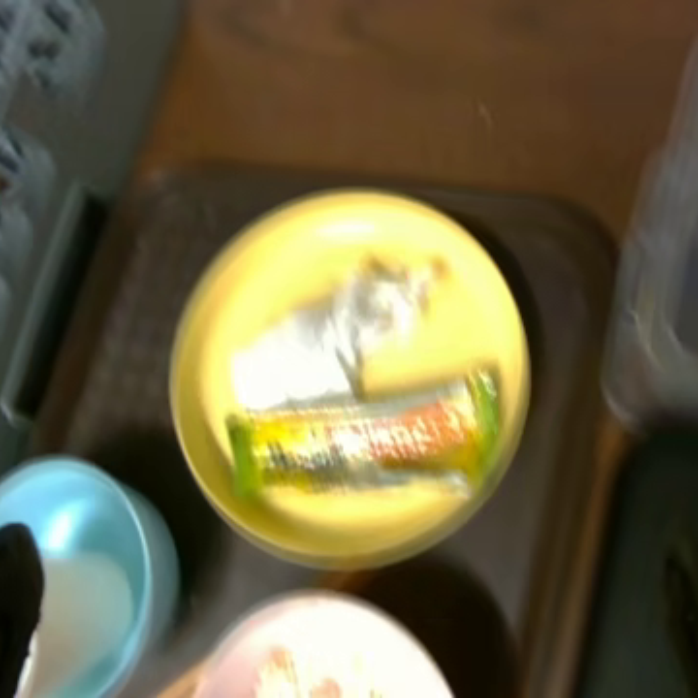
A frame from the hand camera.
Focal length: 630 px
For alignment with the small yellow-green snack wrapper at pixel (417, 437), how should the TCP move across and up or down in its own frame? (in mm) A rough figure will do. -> The gripper should go 38 millimetres right and 96 millimetres down.
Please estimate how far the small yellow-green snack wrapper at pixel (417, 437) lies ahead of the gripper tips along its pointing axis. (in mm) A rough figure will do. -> Approximately 188 millimetres.
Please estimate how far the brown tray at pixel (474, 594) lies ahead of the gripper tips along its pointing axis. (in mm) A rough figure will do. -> Approximately 144 millimetres.
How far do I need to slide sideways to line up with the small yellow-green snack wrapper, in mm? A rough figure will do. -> 38 millimetres right, roughly.
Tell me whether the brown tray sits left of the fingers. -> no
